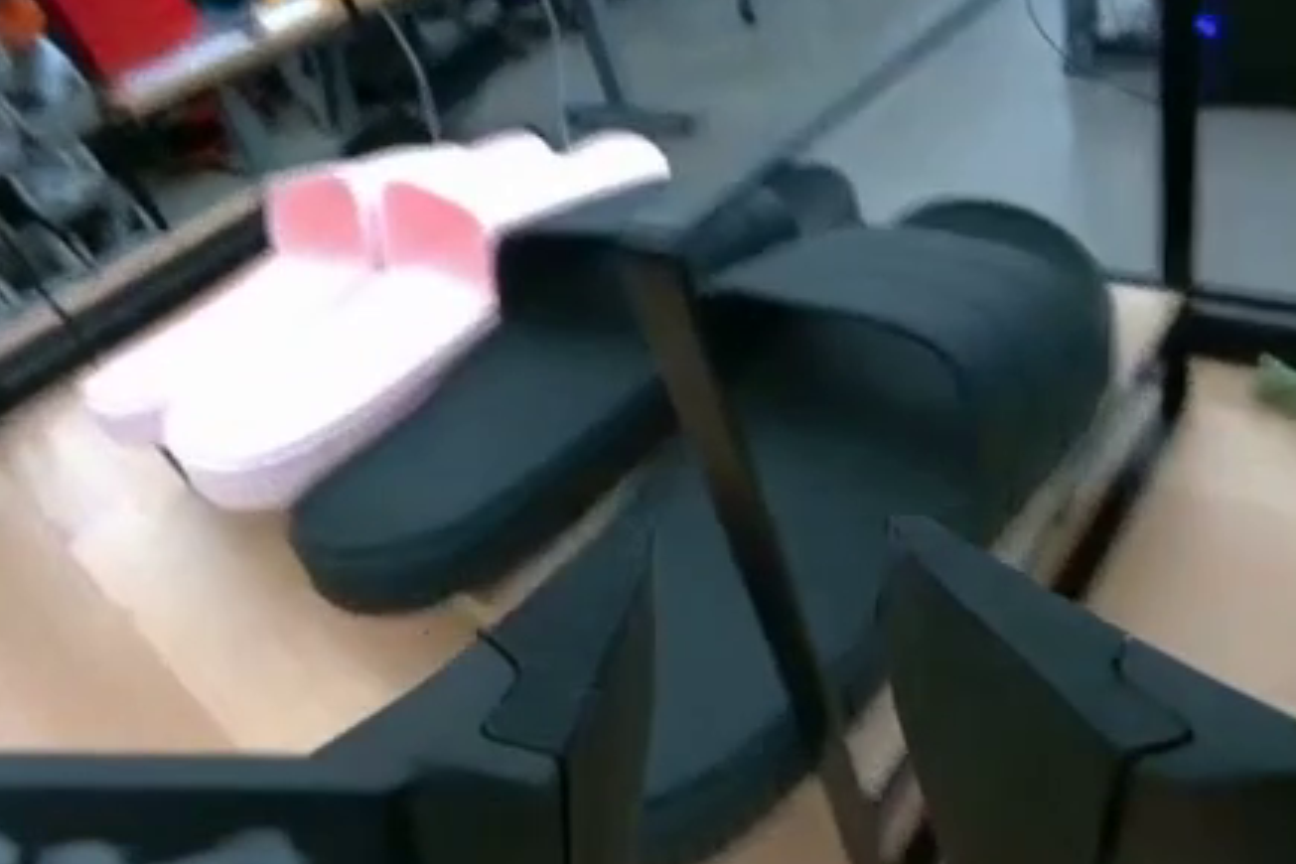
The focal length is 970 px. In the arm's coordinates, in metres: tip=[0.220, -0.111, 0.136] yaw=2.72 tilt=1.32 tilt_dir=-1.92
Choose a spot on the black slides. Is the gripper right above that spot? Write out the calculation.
Black slides: at (877, 379)
Where the gripper would land: below the picture
Gap right in the picture ~ 0.022 m
Gap up in the picture ~ 0.128 m
Picture right, in the arm's axes = (cos(yaw), sin(yaw)) = (cos(2.72), sin(2.72)) = (-0.912, 0.409)
Picture up, in the arm's axes = (-sin(yaw), cos(yaw)) = (-0.409, -0.912)
Move = gap right * picture right + gap up * picture up = 0.022 * (-0.912, 0.409) + 0.128 * (-0.409, -0.912) = (-0.072, -0.108) m
Target = tip + move = (0.220, -0.111) + (-0.072, -0.108) = (0.148, -0.219) m
Length of the move = sqrt((-0.072)**2 + (-0.108)**2) = 0.130 m
Lined up (within 0.02 m)? 0.130 >= 0.02, so no
